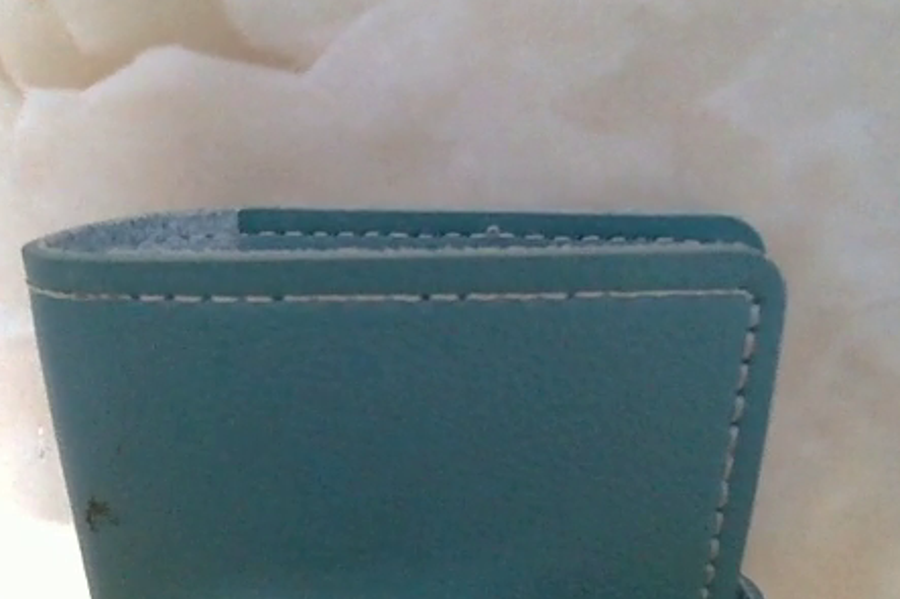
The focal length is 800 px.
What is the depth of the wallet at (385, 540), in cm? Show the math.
Physical size ≈ 6.4 cm
Edge pixels: (80, 540), (744, 540)
Apparent size = 744 - 80 = 664 px
Distance from the camera = focal length * physical size / apparent size = 800 * 6.4 / 664 = 7.7 cm
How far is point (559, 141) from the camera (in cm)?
8.7
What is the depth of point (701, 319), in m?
0.068
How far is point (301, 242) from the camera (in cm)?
8.9
